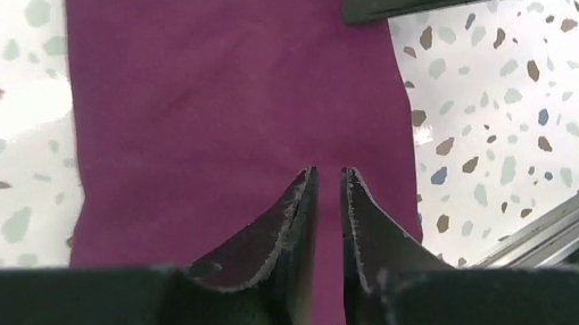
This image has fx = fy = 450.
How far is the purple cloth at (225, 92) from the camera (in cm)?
26.8
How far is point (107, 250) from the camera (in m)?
0.253
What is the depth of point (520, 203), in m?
0.415
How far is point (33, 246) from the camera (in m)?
0.297
